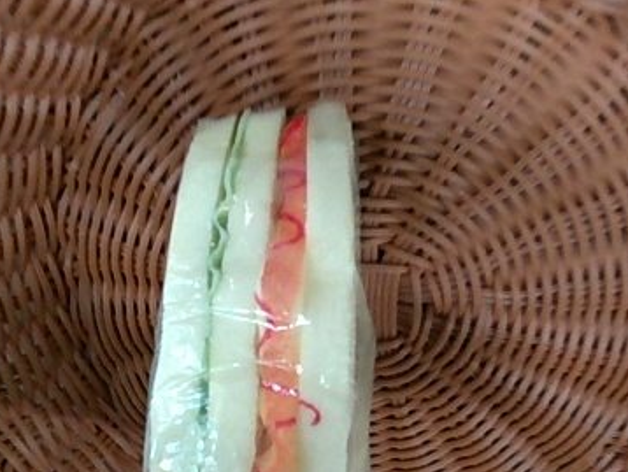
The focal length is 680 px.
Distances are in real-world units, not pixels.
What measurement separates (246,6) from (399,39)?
0.047 m

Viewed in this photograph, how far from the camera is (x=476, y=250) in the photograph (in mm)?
224

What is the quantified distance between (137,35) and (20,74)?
0.037 meters

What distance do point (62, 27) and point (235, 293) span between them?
0.314ft

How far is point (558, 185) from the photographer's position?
0.698 ft

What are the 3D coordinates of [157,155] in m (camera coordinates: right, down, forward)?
(-0.051, -0.026, 0.227)

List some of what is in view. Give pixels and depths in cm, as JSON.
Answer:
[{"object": "wrapped sandwich", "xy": [255, 457], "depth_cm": 15.6}, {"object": "basket", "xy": [597, 227], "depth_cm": 21.4}]

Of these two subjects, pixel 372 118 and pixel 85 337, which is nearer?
pixel 372 118

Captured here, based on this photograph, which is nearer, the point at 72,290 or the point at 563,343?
the point at 563,343

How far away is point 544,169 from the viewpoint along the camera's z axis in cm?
21.2

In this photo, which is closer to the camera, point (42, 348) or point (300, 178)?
point (300, 178)

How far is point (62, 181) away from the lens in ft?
0.777

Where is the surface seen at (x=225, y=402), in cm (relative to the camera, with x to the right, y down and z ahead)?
(-2.1, 4.0, 16.1)

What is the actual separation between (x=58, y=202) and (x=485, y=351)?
0.158 meters

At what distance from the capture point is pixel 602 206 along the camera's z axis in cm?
21.1

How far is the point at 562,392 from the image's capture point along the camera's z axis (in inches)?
9.26

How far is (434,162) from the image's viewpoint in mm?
219

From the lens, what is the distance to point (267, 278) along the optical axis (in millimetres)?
172
